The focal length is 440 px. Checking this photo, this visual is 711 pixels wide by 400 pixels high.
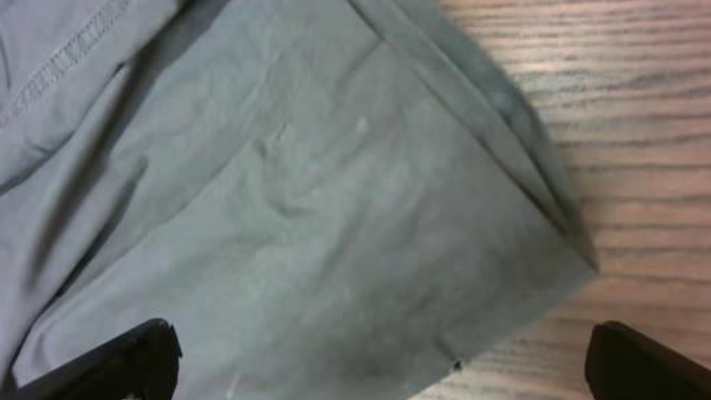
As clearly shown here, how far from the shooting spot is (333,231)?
191 mm

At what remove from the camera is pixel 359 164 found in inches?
7.27

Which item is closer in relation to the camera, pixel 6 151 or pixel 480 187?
pixel 480 187

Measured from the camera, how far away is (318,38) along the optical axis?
189 millimetres

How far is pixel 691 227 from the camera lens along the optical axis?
14.7 cm

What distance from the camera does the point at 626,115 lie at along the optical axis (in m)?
0.15

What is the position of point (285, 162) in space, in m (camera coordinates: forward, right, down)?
(0.196, -0.031, -0.017)

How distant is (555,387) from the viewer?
0.554 ft

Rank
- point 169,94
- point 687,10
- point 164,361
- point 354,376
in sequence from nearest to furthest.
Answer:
point 164,361
point 687,10
point 354,376
point 169,94

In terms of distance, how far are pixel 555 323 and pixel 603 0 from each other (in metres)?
0.12

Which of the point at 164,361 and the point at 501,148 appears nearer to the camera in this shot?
the point at 164,361

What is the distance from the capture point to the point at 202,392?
223mm

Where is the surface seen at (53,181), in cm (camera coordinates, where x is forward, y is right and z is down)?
(24.1, -16.0, -1.0)

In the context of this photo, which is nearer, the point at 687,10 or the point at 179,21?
the point at 687,10

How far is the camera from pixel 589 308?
6.36 inches

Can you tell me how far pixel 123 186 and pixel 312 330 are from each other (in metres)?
0.12

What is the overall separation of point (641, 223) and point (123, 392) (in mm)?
163

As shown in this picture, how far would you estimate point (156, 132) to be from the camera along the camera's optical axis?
22.3cm

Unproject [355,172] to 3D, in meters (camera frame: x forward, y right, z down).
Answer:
(0.185, 0.000, -0.012)

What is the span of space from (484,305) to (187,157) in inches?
6.00

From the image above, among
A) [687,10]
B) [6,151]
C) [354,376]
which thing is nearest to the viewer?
[687,10]

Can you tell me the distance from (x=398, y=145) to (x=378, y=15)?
5.5 centimetres

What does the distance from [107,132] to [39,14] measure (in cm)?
7.6
